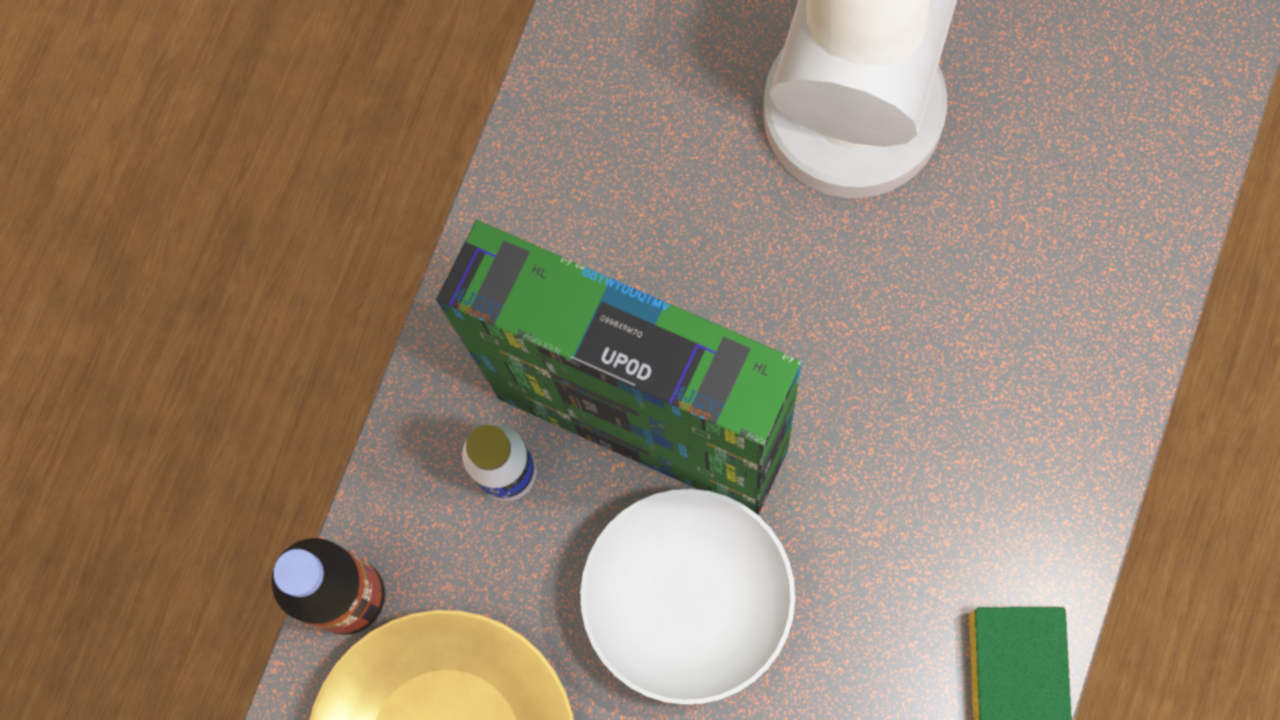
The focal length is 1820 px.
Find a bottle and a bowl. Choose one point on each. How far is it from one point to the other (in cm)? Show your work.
Bottle: at (499, 462), depth ≈ 125.6 cm
Bowl: at (687, 596), depth ≈ 133.2 cm
Gap across the image ≈ 16.6 cm
Depth gap = 133.2 − 125.6 = 7.6 cm
Distance = √(gap across the image² + depth gap²) = √(16.6² + 7.6²) = 18.3 cm
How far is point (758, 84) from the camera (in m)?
1.422
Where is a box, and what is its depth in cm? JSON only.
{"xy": [623, 366], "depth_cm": 107.3}
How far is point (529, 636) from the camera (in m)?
1.336
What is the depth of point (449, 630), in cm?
132.2
